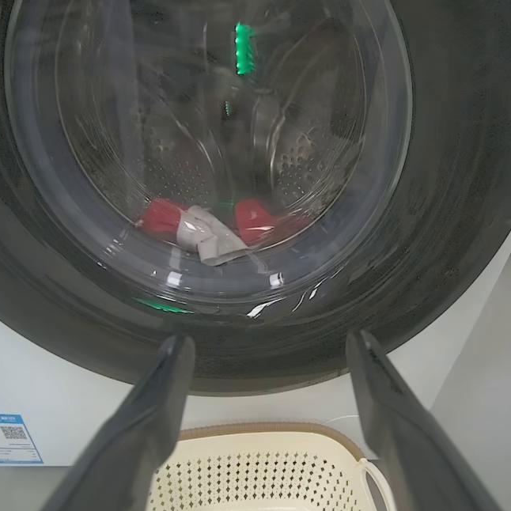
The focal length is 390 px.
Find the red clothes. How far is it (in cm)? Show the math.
Location: (251, 220)
Edge pixels: (236, 205), (264, 234)
Size in pixels = √((264 − 236)² + (234 − 205)²) = 40 px
True size ≈ 4.3 cm
Distance from the camera = focal length × true size ÷ size in pixels = 390 × 4.3 ÷ 40 = 41.9 cm
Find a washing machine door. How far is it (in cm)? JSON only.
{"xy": [473, 198], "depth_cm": 29.5}
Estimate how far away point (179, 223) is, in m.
0.413
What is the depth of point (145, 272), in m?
0.372
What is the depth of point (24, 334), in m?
0.331
